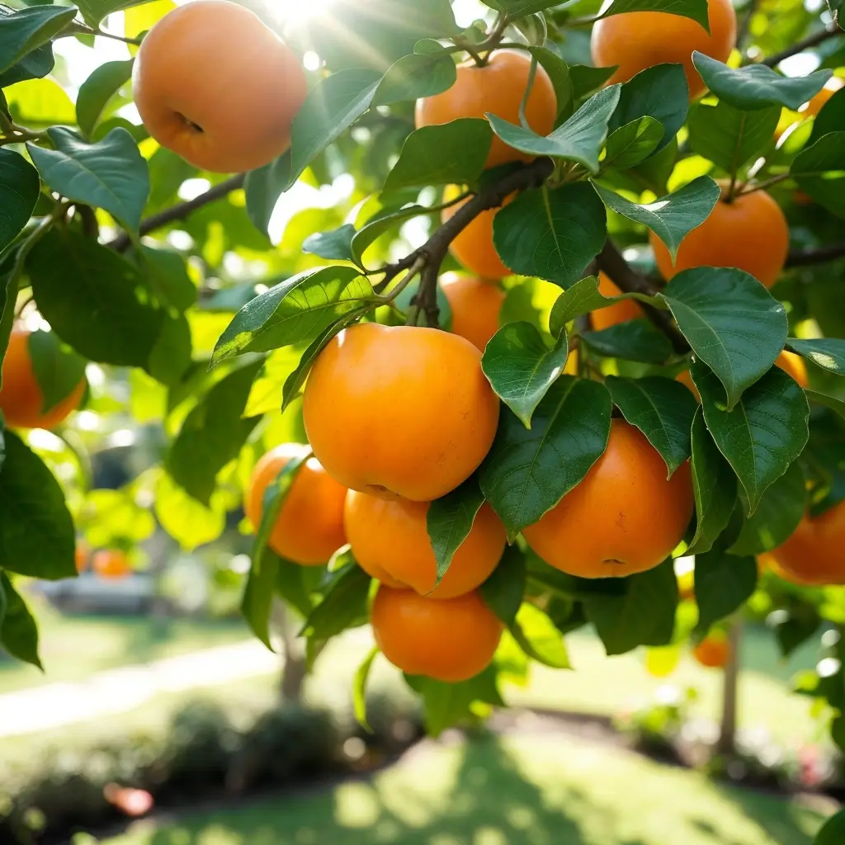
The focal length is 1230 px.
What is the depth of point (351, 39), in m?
0.521
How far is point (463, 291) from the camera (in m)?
0.662
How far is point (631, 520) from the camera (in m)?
0.494
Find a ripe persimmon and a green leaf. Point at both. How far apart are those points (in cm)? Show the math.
Ripe persimmon: at (398, 411), depth ~ 47.1 cm
Green leaf: at (294, 311), depth ~ 47.6 cm
Difference in the image plane ~ 5.6 cm
Depth difference = 47.6 - 47.1 = 0.5 cm
Straight-line distance = sqrt(difference in the image plane**2 + depth difference**2) = sqrt(5.6**2 + 0.5**2) = 5.6 cm
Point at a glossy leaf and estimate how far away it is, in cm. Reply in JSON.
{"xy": [545, 452], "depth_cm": 48.0}
